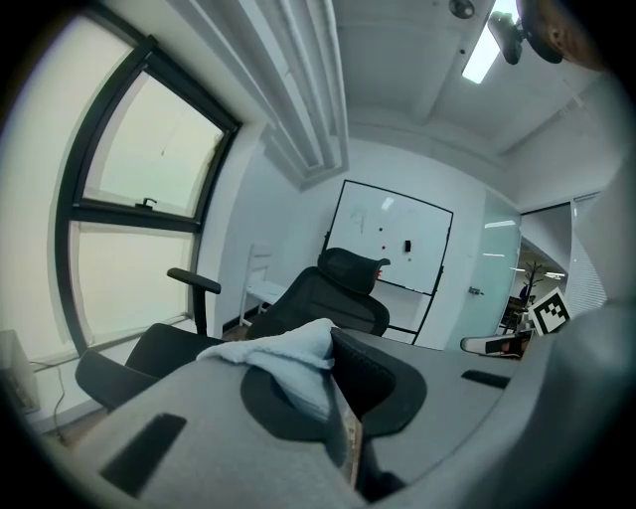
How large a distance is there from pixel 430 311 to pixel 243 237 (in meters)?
2.138

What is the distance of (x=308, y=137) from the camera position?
129.6cm

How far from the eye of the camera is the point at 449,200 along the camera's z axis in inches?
57.83

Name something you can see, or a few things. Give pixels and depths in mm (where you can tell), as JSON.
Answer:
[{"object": "chair", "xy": [324, 300], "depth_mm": 530}, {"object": "clothing", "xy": [283, 349]}]

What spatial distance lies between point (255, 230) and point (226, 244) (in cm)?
35.8

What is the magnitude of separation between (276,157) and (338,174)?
846 millimetres

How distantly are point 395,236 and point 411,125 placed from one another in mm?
1797

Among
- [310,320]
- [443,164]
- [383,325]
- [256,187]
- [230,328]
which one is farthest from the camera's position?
[443,164]

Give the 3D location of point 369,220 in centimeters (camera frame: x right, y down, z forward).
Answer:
(45.2, -33.6, 140.2)

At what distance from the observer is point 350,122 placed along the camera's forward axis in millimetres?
1756

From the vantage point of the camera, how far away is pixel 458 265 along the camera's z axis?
1449 millimetres

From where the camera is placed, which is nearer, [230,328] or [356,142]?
[230,328]

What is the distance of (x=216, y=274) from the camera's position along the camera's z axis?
36.46 inches

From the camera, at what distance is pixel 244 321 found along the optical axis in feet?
4.312

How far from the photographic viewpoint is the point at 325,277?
62.9cm

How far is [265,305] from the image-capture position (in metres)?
1.727

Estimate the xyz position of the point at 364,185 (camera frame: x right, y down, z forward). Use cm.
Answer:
(41.8, -69.6, 140.0)

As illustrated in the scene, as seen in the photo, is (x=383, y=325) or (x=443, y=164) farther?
(x=443, y=164)
